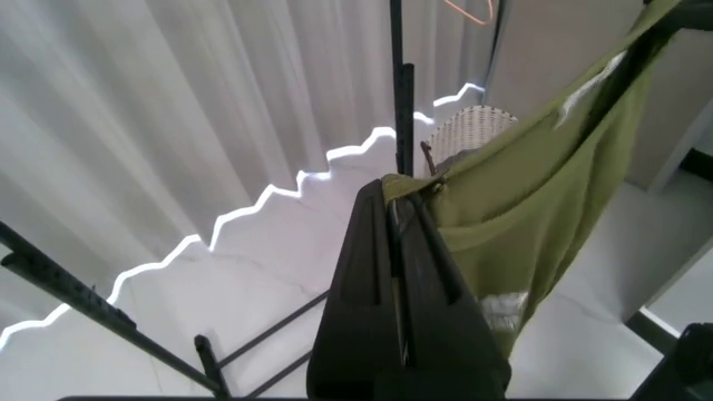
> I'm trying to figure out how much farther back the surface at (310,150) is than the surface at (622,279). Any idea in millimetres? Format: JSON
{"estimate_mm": 379}
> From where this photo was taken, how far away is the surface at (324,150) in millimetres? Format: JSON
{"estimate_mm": 1573}
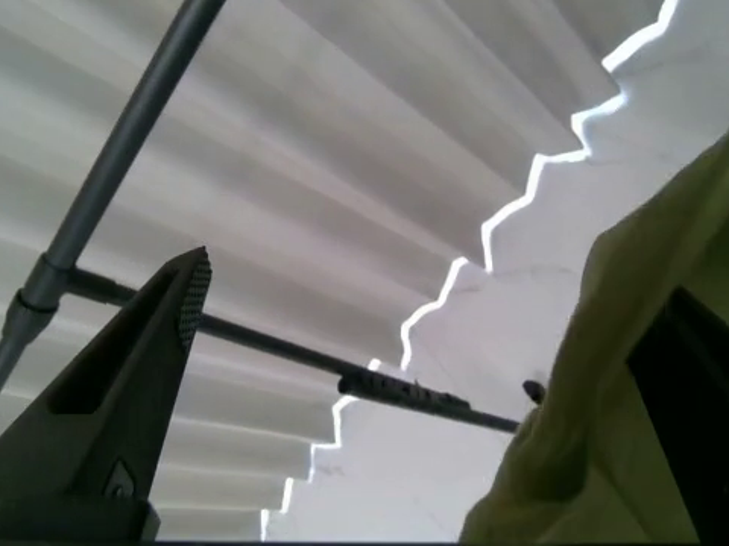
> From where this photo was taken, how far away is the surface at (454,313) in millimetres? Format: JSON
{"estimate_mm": 1542}
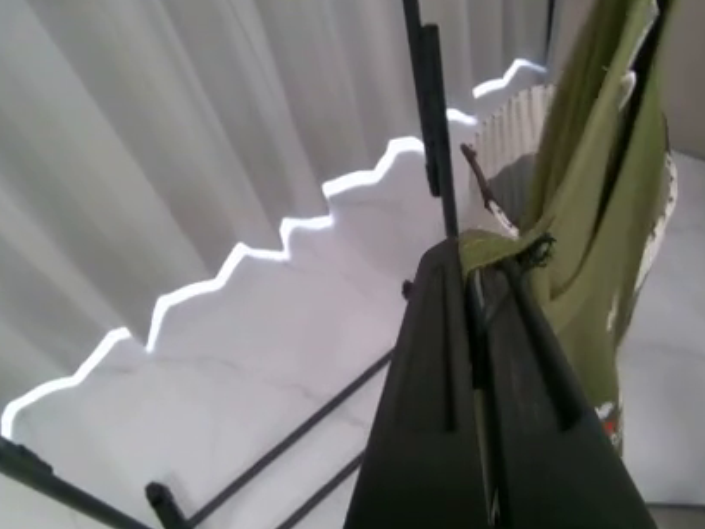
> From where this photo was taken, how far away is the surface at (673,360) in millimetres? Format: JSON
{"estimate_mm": 1142}
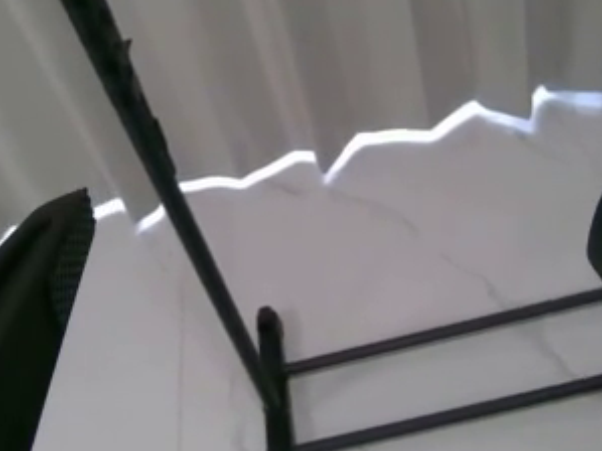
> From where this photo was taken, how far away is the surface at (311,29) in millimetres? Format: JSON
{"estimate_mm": 1253}
